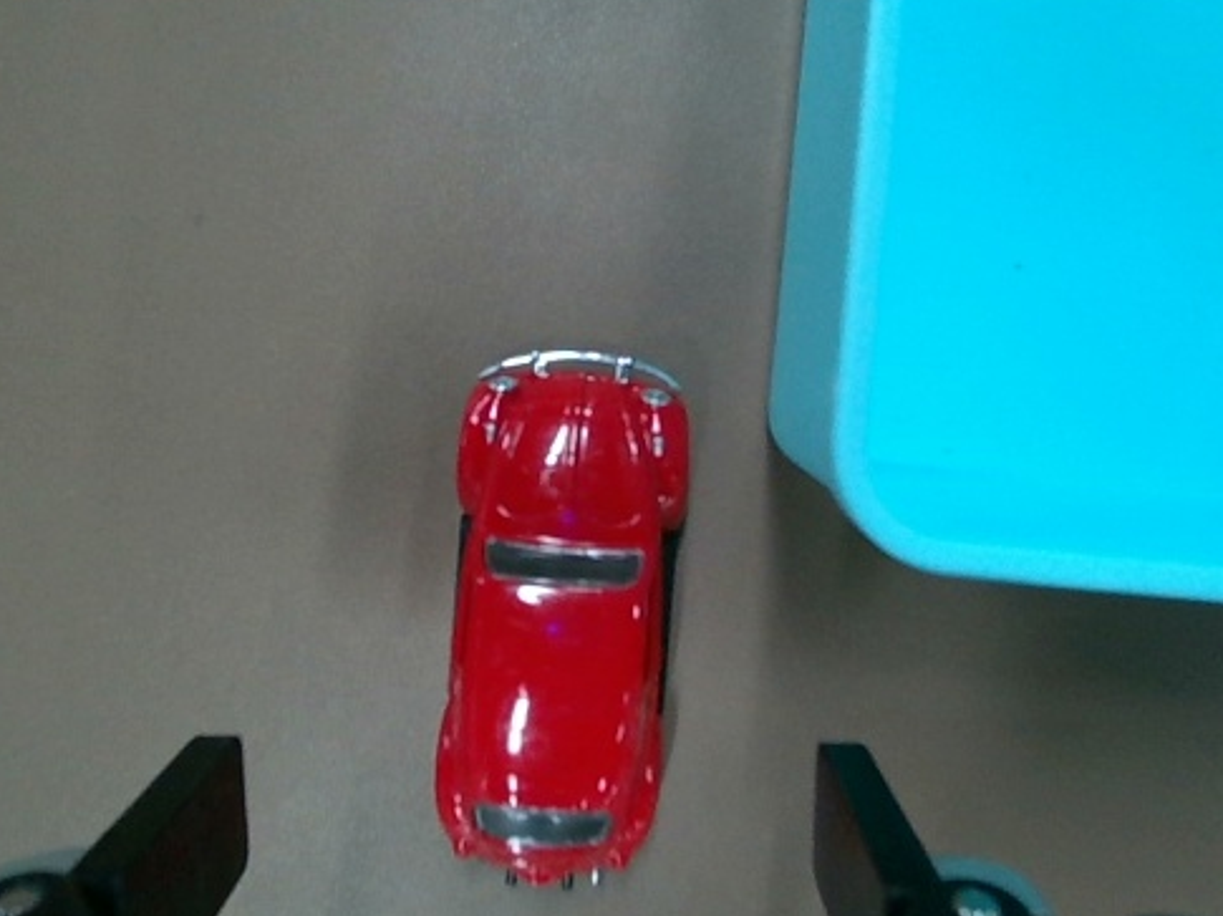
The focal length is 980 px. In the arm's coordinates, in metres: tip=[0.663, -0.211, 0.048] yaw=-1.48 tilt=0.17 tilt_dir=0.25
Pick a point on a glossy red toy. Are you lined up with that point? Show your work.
Glossy red toy: pixel (573, 450)
Where the gripper would land: (550, 727)
Gap right in the picture ≈ 0.005 m
Gap up in the picture ≈ 0.054 m
Picture right, in the arm's axes = (cos(yaw), sin(yaw)) = (cos(-1.48), sin(-1.48)) = (0.091, -0.996)
Picture up, in the arm's axes = (-sin(yaw), cos(yaw)) = (0.996, 0.091)
Move = gap right × picture right + gap up × picture up = 0.005 × (0.091, -0.996) + 0.054 × (0.996, 0.091) = (0.054, 0.000) m
Goal = tip + move = (0.663, -0.211) + (0.054, 0.000) = (0.717, -0.211) m
Length of the move = √(0.054² + 0.000²) = 0.054 m
Lined up (within 0.02 m)? 0.054 ≥ 0.02, so no
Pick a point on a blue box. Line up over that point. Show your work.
Blue box: pixel (1093, 304)
Where the gripper would land: (550, 727)
Gap right in the picture ≈ 0.120 m
Gap up in the picture ≈ 0.084 m
Picture right, in the arm's axes = (cos(yaw), sin(yaw)) = (cos(-1.48), sin(-1.48)) = (0.091, -0.996)
Picture up, in the arm's axes = (-sin(yaw), cos(yaw)) = (0.996, 0.091)
Move = gap right × picture right + gap up × picture up = 0.120 × (0.091, -0.996) + 0.084 × (0.996, 0.091) = (0.095, -0.112) m
Goal = tip + move = (0.663, -0.211) + (0.095, -0.112) = (0.758, -0.323) m
Length of the move = √(0.095² + (-0.112)²) = 0.147 m
Lined up already (within 0.02 m)? 0.147 ≥ 0.02, so no
